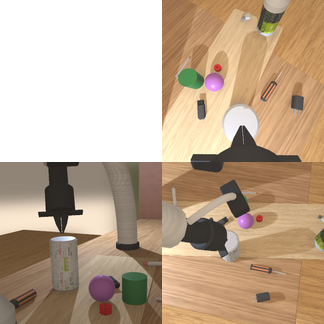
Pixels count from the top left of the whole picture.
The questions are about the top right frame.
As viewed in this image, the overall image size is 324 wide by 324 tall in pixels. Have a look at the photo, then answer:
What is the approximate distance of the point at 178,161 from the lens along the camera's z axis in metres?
0.228

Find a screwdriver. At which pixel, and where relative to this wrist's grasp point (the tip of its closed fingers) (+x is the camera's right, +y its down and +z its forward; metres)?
(269,90), offset (0.082, -0.043, 0.137)

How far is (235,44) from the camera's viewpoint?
0.321m

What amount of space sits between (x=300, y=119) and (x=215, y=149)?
0.268 metres

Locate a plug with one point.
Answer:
(201, 109)

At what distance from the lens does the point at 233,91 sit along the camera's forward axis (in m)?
0.283

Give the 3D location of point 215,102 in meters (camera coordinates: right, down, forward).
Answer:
(-0.087, 0.067, 0.271)

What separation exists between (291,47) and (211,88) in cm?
144.7

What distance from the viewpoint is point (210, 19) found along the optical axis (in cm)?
34.1

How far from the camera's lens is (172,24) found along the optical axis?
32.4 centimetres

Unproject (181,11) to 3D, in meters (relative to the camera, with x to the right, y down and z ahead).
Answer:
(-0.253, -0.290, 0.341)

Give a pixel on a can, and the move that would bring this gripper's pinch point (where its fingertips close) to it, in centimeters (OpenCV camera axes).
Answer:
(239, 118), offset (-0.6, -0.5, 1.4)

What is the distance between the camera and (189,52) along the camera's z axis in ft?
0.995

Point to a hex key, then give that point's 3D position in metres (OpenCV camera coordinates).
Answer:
(181,68), at (-0.210, -0.044, 0.284)

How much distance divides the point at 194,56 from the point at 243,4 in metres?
1.660

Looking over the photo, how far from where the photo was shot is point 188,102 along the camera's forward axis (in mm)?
264

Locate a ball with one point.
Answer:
[214,82]

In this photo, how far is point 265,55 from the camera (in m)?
0.320

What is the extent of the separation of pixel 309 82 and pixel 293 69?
0.217ft

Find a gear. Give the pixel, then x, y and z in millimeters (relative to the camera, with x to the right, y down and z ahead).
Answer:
(217, 66), at (-87, -47, 285)
